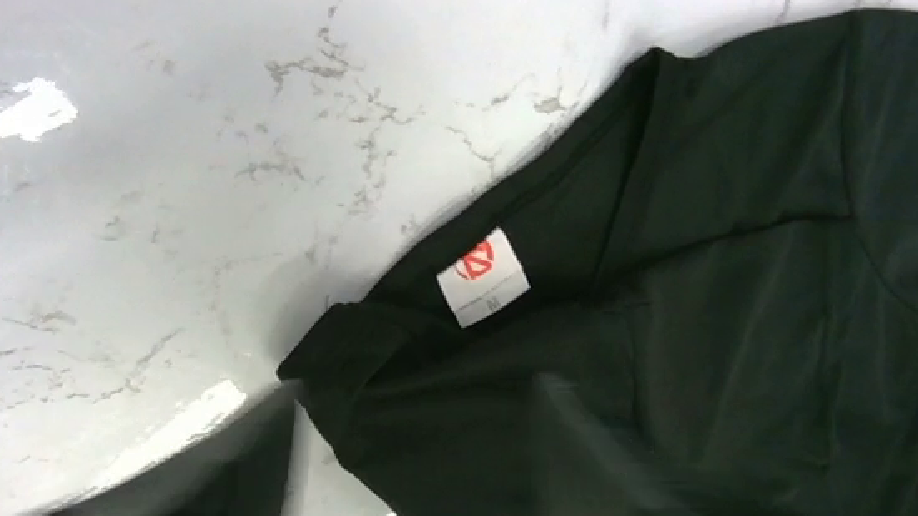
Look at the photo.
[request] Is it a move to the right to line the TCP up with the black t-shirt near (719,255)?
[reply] yes
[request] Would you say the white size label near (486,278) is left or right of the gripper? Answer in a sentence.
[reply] The white size label near (486,278) lies to the gripper's right.
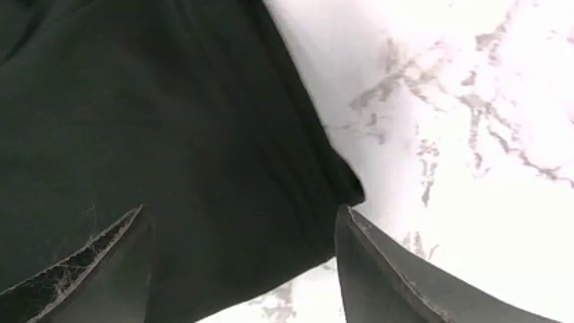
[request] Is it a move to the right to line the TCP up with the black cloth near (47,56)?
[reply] no
